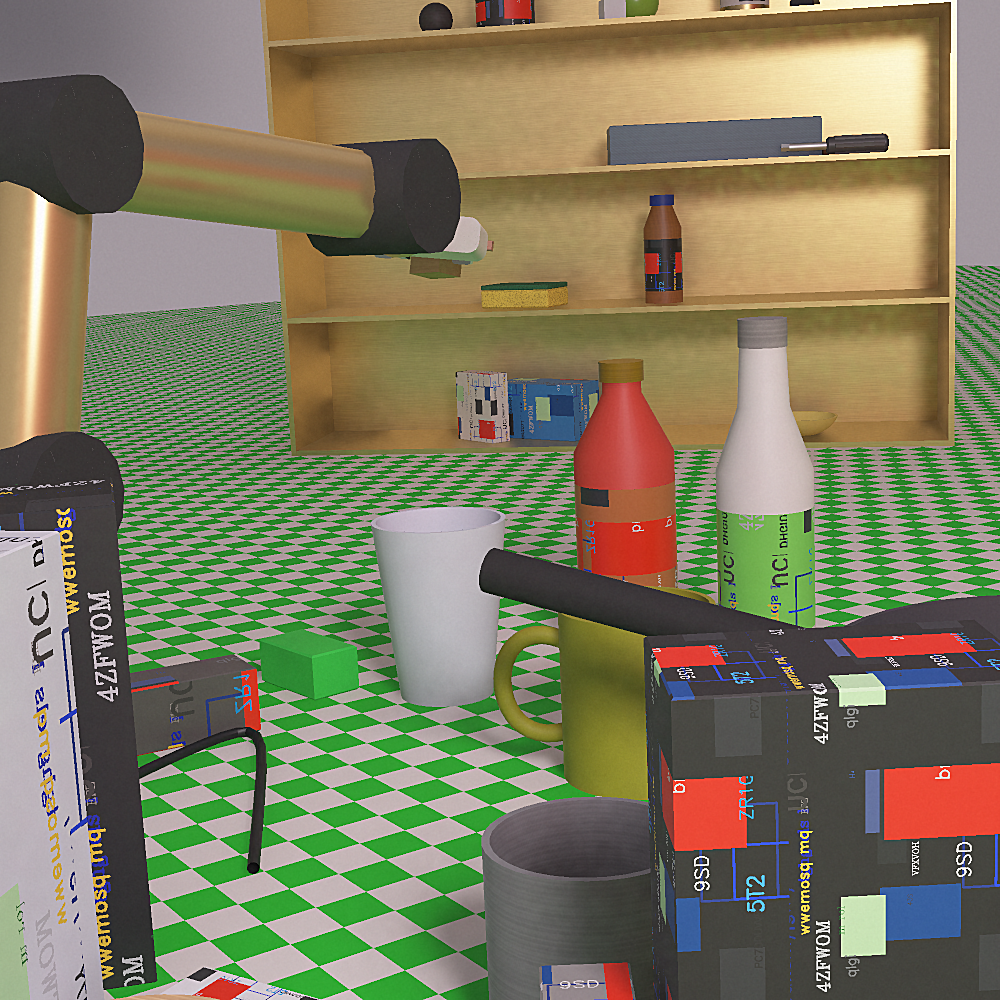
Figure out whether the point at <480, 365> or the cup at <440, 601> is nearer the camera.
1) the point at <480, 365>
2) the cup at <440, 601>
2

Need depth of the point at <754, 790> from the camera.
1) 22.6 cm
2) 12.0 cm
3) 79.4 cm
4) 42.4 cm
4

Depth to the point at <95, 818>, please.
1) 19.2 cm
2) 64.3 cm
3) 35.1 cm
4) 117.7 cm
2

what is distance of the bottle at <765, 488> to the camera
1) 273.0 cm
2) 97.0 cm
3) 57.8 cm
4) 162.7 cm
2

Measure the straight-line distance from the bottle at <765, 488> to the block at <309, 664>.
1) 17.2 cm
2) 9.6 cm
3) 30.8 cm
3

